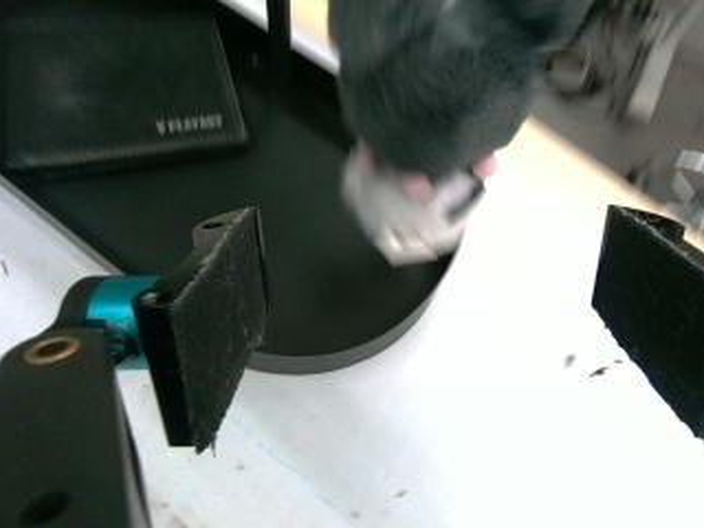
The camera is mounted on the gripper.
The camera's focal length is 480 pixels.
**Question:** Distance, the surface at column 317, row 423 to the surface at column 592, row 322? Answer in mm. Digits only.
**Answer:** 150

**Question:** How far off is the surface at column 317, row 423 from whoever took this picture? Answer in mm. Digits only.
**Answer:** 205

**Question:** Which is at a greater distance from the camera, the surface at column 610, row 485 or the surface at column 592, row 322?
**Answer:** surface at column 592, row 322

**Question:** What's the camera's distance to the surface at column 687, row 377? Answer in mm. Digits only.
**Answer:** 78

**Question:** Need depth of the surface at column 210, row 234 from the camera. Answer in mm. Digits only.
**Answer:** 96

**Question:** Find the distance between the surface at column 126, row 86 and the surface at column 687, row 377. Answer in mm. Digits only.
**Answer:** 281

**Question:** Need the closer of the surface at column 584, row 139 and the surface at column 126, row 86 to the camera.
**Answer:** surface at column 126, row 86

